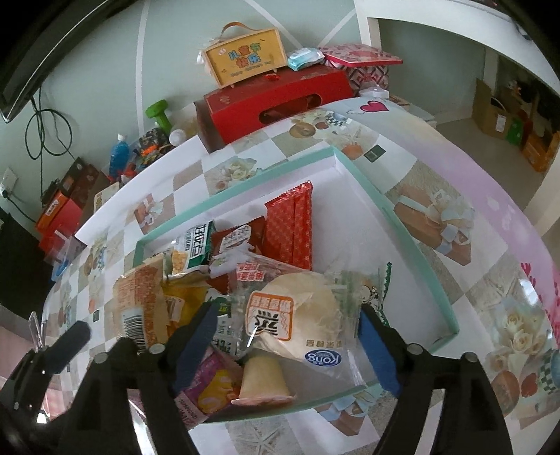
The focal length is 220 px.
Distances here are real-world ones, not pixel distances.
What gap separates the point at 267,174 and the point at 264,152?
89 millimetres

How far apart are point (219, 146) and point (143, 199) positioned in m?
0.197

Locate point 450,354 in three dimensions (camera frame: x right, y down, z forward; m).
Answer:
(0.135, 0.087, 0.119)

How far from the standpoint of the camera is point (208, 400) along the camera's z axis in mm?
118

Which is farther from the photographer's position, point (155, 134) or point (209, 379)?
point (155, 134)

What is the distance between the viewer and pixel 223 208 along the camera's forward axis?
0.255 metres

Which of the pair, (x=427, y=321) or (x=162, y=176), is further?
(x=162, y=176)

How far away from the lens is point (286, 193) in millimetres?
217

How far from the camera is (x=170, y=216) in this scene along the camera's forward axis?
0.292m

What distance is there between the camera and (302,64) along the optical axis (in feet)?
1.300

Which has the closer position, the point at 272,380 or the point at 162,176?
the point at 272,380

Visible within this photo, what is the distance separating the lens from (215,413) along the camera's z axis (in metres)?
0.119

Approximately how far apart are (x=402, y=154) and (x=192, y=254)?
0.830 ft

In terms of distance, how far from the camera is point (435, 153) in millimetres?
224

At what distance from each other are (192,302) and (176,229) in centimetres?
12.2

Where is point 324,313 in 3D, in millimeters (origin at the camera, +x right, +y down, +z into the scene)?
(21, 34, 104)

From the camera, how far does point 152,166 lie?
0.342 metres
